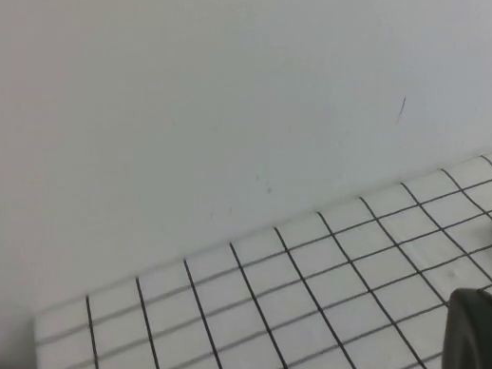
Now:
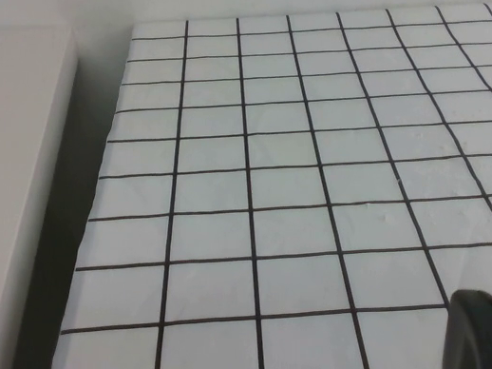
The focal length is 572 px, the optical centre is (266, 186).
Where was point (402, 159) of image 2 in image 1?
out of view
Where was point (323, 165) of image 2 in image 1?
out of view
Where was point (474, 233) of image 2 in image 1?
out of view
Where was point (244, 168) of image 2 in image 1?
out of view
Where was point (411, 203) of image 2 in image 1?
out of view
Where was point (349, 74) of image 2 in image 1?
[260, 331]
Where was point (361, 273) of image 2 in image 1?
out of view
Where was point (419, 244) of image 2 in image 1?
out of view
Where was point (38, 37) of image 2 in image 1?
out of view
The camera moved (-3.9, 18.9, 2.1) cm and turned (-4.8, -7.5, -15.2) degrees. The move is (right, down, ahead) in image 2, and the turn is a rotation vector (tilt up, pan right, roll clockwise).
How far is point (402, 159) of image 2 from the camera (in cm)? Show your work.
In image 1: out of view, so can't triangulate
Depth by eye ~ 41.5 cm
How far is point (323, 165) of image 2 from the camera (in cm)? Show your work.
In image 1: out of view, so can't triangulate
Depth by eye ~ 40.9 cm
